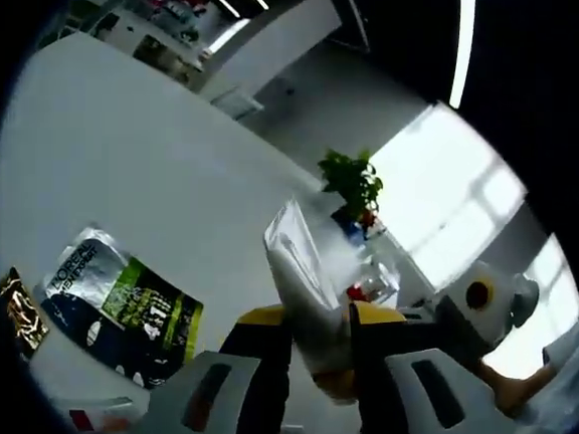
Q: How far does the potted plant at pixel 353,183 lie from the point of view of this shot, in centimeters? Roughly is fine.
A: Around 95 centimeters.
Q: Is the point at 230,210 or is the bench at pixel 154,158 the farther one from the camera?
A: The point at 230,210 lies farther out.
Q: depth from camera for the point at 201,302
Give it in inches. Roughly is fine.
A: 8 inches.
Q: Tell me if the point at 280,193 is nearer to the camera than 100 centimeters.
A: Yes.
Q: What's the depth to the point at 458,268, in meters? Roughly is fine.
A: 1.78 meters, roughly.
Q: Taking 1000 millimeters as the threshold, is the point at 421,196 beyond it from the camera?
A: Yes.
